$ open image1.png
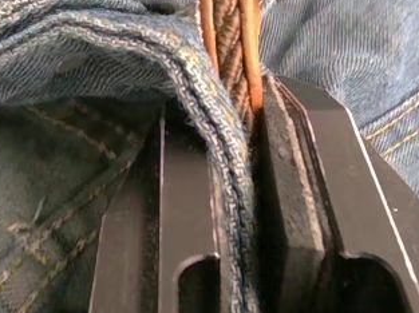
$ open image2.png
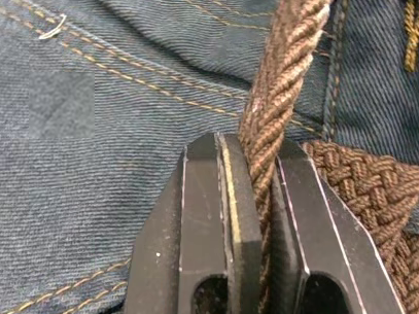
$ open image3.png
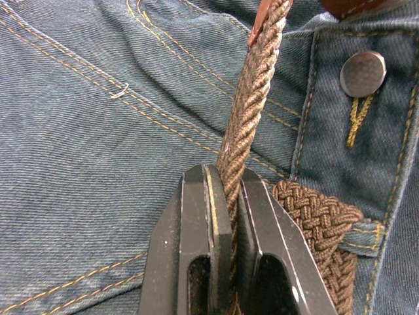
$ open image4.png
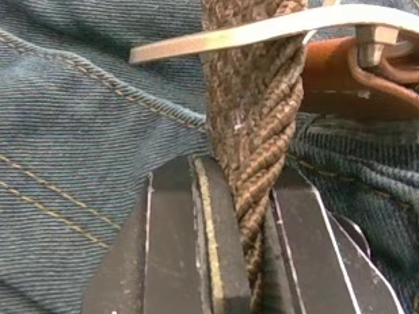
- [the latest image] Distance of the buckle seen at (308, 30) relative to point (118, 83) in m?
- 0.085m
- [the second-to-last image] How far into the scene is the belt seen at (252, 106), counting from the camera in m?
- 0.072m
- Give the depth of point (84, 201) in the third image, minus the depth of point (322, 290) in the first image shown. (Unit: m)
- 0.030m
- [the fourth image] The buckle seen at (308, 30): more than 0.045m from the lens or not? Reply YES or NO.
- YES
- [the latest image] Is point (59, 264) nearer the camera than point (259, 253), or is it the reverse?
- Point (259, 253)
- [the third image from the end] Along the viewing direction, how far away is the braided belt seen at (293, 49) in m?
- 0.072m
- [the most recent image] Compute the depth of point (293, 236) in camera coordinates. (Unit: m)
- 0.066m
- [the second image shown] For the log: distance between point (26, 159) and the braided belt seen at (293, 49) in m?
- 0.071m
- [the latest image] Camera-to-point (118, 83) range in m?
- 0.146m
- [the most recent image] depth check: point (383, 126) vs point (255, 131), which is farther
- Point (383, 126)
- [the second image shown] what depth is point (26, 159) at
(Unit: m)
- 0.103m
